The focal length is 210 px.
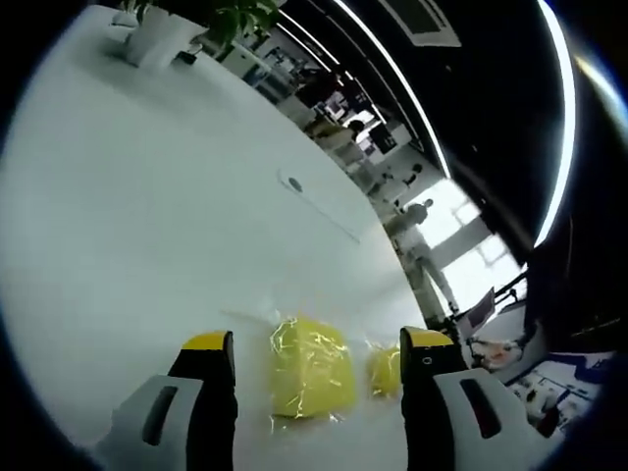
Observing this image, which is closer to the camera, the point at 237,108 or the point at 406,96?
the point at 237,108

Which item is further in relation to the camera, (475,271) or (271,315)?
(475,271)

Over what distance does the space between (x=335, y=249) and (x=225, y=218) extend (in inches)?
9.59

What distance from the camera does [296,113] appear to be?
2.571 m

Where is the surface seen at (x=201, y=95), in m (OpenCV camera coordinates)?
(-0.256, -0.309, 0.327)

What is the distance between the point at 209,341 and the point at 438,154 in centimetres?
586.9

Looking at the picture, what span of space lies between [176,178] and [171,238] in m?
0.081

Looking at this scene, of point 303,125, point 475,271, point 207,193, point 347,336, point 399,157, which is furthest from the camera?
point 399,157

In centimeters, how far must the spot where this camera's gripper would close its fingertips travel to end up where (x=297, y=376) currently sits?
5.8

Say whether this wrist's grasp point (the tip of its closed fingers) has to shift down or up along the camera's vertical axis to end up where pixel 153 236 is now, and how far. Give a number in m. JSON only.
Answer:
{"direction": "up", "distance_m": 0.049}

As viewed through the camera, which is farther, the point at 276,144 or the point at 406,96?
the point at 406,96

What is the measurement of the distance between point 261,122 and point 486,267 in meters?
5.142

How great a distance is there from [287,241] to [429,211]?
552.4cm

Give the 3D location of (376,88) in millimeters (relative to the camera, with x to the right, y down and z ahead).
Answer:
(1765, -4424, 4928)

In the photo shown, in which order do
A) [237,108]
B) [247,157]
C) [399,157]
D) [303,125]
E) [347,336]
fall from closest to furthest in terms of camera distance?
[347,336] < [247,157] < [237,108] < [303,125] < [399,157]

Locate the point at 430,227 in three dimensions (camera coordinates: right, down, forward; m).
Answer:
(2.863, -0.220, 4.734)

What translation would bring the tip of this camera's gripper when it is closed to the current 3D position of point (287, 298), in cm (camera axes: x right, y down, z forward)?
(-3.3, 2.2, 10.5)

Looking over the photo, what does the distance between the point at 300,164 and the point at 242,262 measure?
0.428m

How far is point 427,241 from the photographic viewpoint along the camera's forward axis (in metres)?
4.658

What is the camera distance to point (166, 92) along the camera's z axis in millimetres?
229

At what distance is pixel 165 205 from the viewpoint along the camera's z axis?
15.9 centimetres

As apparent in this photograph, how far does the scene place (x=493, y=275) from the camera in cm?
337.5

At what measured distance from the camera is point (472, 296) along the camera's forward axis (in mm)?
3528

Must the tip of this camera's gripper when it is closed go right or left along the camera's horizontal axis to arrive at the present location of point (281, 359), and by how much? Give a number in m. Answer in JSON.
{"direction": "left", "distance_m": 0.027}

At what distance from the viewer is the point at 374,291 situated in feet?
1.503

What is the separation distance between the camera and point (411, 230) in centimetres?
474.9

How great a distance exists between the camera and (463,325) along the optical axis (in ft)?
2.382
